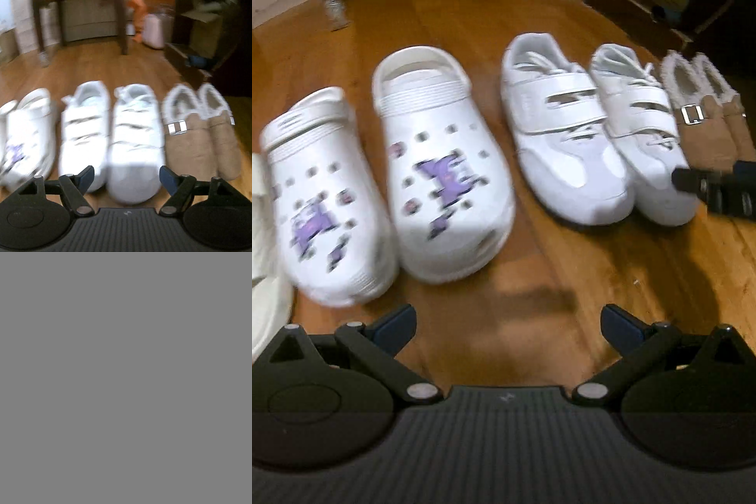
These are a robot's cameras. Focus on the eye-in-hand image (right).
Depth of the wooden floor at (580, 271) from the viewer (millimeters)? 277 millimeters.
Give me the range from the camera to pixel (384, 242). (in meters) 0.205 meters.
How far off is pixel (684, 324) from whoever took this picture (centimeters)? 26.2 centimeters.
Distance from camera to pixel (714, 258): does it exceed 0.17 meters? Yes.
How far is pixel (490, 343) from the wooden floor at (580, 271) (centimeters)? 11.1 centimeters.
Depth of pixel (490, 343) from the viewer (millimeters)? 246 millimeters.
